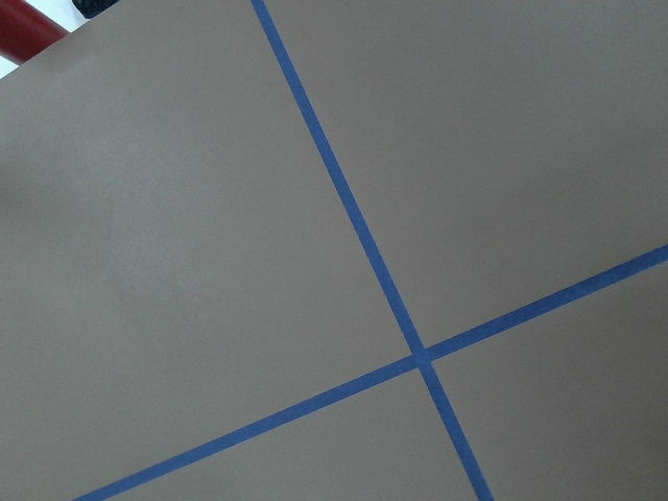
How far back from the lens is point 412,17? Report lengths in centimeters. 38.2 centimeters.
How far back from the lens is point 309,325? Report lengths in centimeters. 37.7 centimeters.
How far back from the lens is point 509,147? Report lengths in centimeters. 35.6 centimeters.
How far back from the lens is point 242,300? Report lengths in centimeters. 39.2 centimeters.
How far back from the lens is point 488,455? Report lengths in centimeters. 33.9 centimeters.
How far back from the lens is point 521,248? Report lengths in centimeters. 34.7 centimeters.
